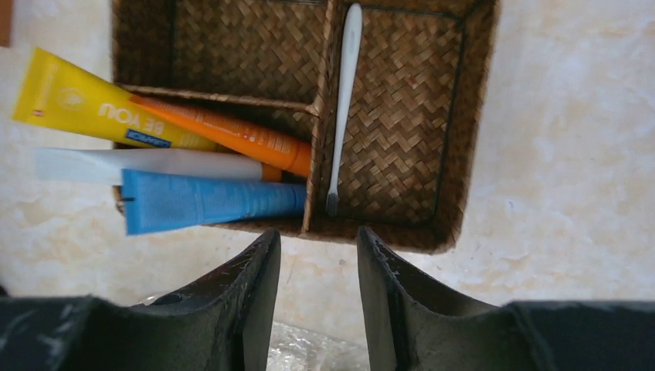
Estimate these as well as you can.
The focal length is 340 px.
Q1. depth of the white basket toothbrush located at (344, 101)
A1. It's 29.1 centimeters away.

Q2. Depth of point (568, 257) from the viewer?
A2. I'd estimate 31.3 centimeters.

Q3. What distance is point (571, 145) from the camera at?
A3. 29.7 centimeters from the camera.

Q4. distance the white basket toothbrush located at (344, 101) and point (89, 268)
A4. Looks like 31.8 centimeters.

